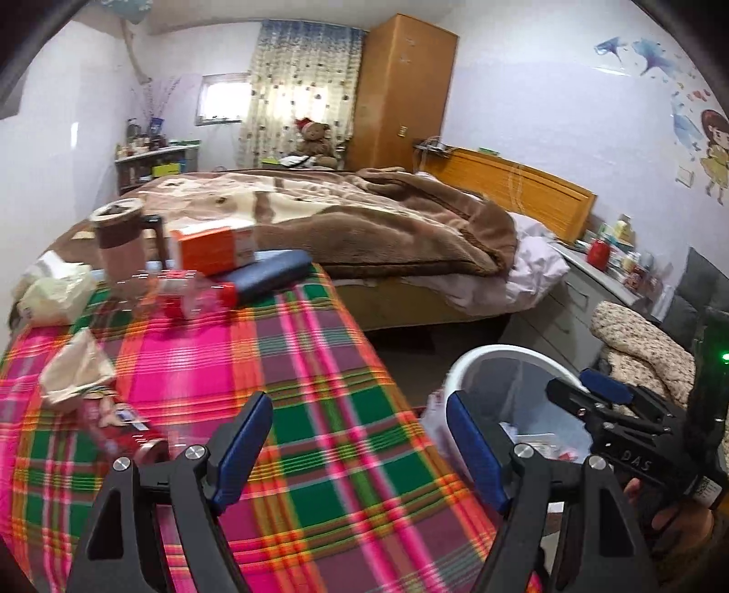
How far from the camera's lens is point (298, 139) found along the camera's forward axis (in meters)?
2.176

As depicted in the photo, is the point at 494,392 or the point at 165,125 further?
the point at 165,125

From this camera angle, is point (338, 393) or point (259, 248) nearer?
point (338, 393)

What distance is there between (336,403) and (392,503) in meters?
0.103

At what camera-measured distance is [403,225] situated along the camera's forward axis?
75.2cm

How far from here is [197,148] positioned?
1861 millimetres

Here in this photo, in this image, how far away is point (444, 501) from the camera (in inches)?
6.93

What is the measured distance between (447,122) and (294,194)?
1.507 metres

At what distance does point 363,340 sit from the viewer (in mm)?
326

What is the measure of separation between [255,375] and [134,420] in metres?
0.128

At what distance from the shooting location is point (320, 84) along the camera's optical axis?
1.888 m

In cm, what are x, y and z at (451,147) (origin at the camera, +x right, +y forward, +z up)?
(63.0, 162.6, 121.0)

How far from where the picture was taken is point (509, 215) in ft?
2.796

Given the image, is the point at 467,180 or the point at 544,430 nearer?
the point at 544,430

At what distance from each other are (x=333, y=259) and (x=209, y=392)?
0.488m

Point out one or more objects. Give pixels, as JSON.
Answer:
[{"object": "crumpled tissue", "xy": [75, 372]}, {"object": "red can", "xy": [125, 431]}]

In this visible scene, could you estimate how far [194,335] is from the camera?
0.277 m

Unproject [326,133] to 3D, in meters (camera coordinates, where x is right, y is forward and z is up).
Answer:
(-0.329, 2.157, 1.720)
